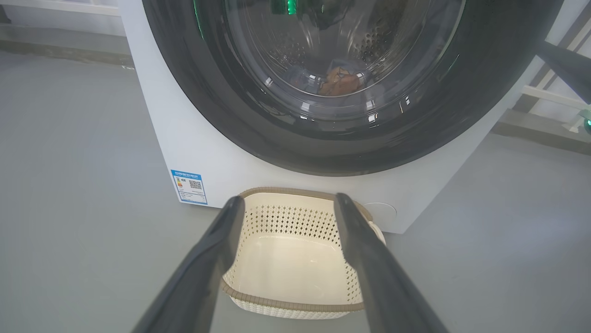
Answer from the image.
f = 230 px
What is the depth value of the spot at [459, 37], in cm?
~27.1 centimetres
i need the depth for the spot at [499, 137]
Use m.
~1.163 metres
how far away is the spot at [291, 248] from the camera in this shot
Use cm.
~53.8 centimetres
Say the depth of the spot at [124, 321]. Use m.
~0.380 metres
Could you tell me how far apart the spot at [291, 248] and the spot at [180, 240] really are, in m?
~0.255 metres
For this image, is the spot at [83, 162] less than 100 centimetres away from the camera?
Yes
